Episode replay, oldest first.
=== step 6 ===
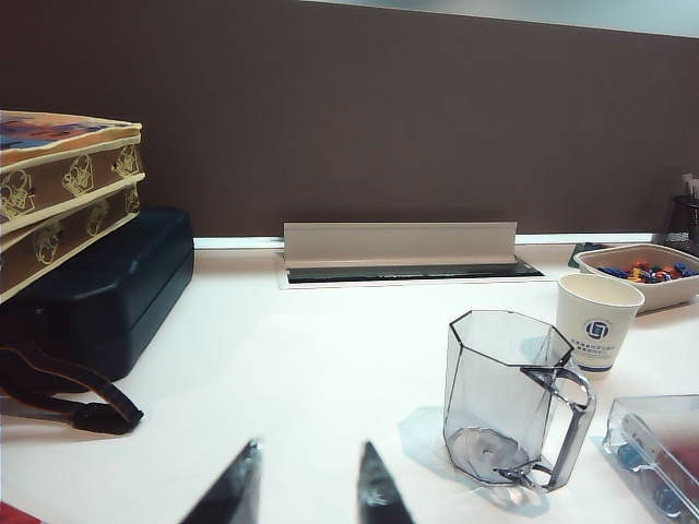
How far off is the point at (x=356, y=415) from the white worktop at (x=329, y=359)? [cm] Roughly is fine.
They're about 9 centimeters apart.
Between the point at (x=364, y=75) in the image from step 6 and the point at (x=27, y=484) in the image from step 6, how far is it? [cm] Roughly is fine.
About 58 centimeters apart.
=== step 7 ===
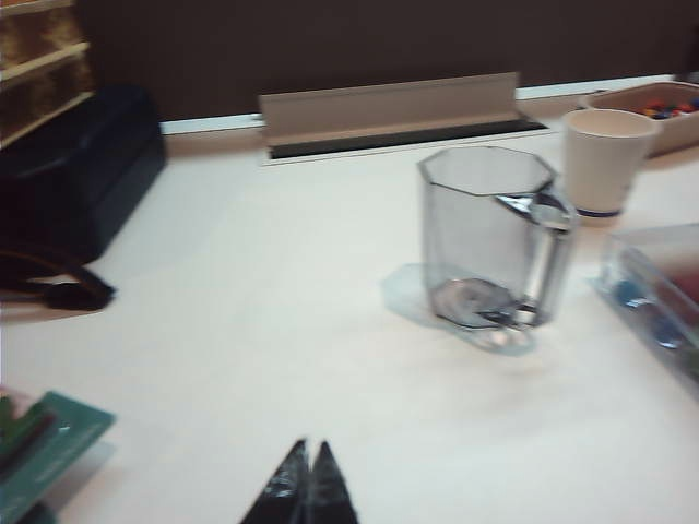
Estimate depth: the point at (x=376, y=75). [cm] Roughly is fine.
I'd estimate 70 centimeters.
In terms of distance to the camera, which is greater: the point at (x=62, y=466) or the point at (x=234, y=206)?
The point at (x=234, y=206) is deeper.
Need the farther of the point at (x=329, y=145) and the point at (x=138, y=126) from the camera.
The point at (x=329, y=145) sits farther back.
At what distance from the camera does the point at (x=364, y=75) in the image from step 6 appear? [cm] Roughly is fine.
68 centimeters or so.
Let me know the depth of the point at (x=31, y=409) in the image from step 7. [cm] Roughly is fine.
Close to 24 centimeters.
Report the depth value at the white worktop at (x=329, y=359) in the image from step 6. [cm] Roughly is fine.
Roughly 48 centimeters.
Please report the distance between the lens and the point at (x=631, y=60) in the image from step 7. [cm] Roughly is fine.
The point at (x=631, y=60) in the image from step 7 sits about 78 centimeters away.
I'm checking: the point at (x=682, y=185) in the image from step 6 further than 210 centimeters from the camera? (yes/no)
No
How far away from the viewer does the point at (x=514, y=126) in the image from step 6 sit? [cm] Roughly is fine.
Close to 76 centimeters.
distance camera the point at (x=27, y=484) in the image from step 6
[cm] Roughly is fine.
Its depth is about 32 centimeters.
